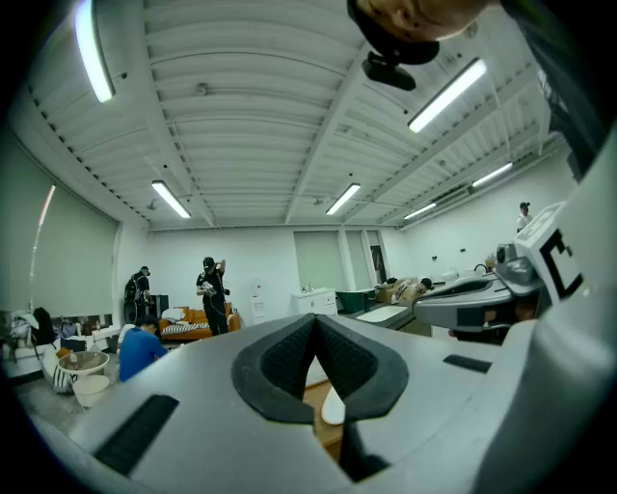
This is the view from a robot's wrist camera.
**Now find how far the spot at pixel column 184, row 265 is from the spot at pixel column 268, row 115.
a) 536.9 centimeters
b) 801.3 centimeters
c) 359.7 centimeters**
c) 359.7 centimeters

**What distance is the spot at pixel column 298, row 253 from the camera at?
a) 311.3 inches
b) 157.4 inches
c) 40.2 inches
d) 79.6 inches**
b) 157.4 inches

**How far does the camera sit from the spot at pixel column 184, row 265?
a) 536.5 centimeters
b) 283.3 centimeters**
b) 283.3 centimeters

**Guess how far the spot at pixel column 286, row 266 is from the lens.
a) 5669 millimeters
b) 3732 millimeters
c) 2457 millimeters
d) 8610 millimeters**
b) 3732 millimeters

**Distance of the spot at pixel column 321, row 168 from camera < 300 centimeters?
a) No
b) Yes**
b) Yes

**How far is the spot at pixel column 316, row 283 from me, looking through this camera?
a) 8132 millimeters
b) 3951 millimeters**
b) 3951 millimeters

